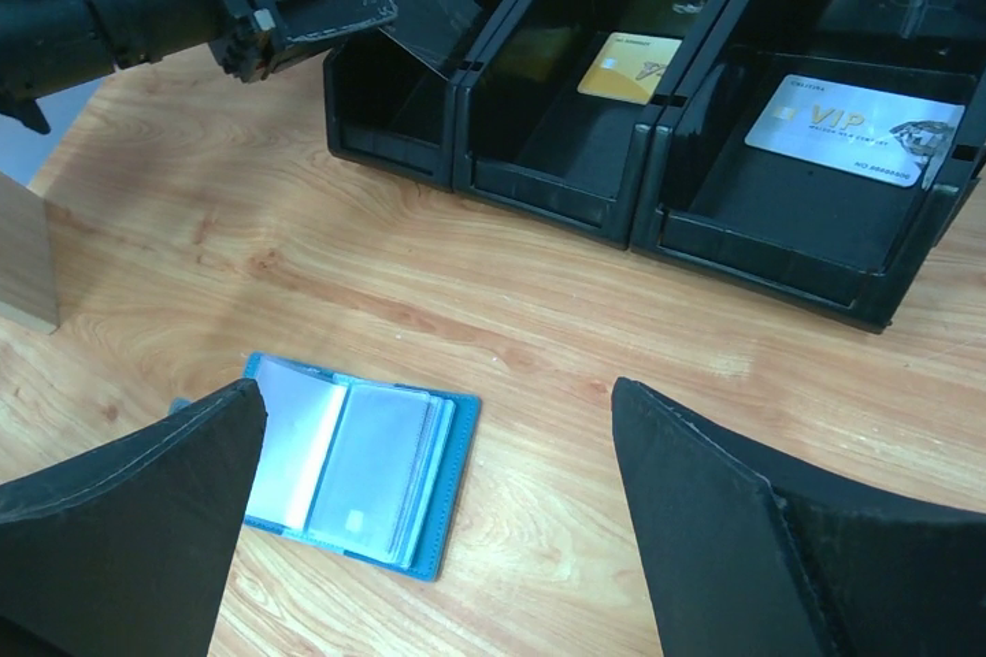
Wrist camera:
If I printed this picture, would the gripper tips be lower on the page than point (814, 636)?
no
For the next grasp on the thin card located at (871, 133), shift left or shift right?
right
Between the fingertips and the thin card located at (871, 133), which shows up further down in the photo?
the fingertips
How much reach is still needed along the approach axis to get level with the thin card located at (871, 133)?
roughly 19.8cm
